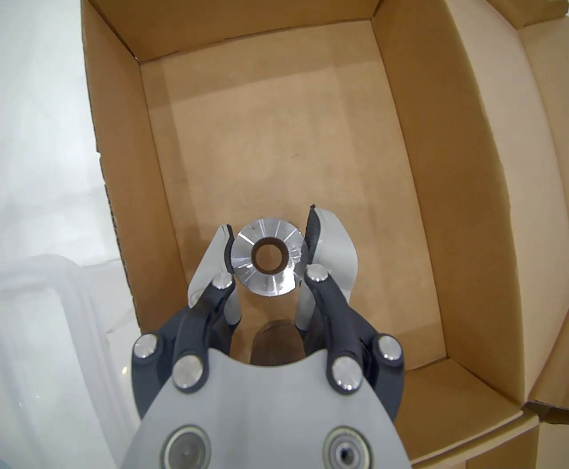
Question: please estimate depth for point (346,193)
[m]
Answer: 0.172 metres

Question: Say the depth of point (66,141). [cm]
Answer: 16.8 centimetres

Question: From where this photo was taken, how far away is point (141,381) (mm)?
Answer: 61 millimetres

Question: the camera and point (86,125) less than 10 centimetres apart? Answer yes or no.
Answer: no

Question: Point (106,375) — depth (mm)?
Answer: 169 millimetres

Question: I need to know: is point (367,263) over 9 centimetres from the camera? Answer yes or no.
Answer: yes

